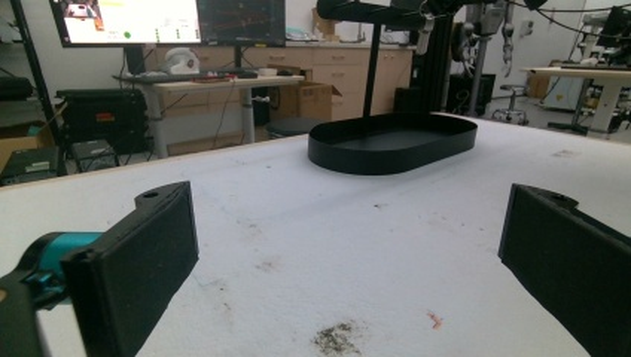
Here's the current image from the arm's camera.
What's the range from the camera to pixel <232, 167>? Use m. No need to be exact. 0.39 m
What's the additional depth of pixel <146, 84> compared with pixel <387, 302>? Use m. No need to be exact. 1.22 m
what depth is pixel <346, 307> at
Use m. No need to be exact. 0.18 m
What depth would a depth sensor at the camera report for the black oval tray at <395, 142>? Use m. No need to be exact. 0.51 m
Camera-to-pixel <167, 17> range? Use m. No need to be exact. 1.51 m
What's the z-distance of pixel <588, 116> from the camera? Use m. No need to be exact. 4.07 m
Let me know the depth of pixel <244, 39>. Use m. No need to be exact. 1.74 m
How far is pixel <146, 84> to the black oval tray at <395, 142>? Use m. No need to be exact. 1.29 m
